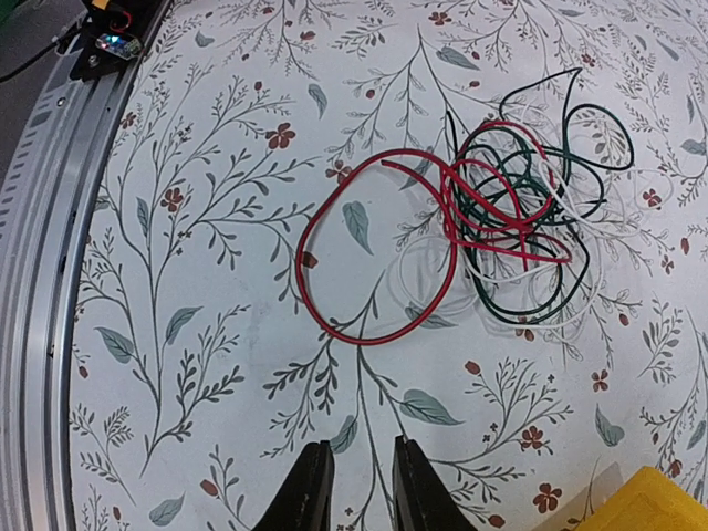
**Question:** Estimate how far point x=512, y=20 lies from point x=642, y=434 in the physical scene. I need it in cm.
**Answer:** About 31.4cm.

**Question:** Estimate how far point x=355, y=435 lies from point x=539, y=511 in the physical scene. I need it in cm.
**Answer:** About 10.7cm.

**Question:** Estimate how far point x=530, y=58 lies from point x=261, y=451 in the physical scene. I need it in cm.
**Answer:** About 31.3cm.

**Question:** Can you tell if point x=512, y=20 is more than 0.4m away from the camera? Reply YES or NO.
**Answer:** NO.

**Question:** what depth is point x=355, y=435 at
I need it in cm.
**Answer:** About 16.8cm from the camera.

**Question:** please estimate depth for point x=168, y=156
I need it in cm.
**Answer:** Its depth is about 22.1cm.

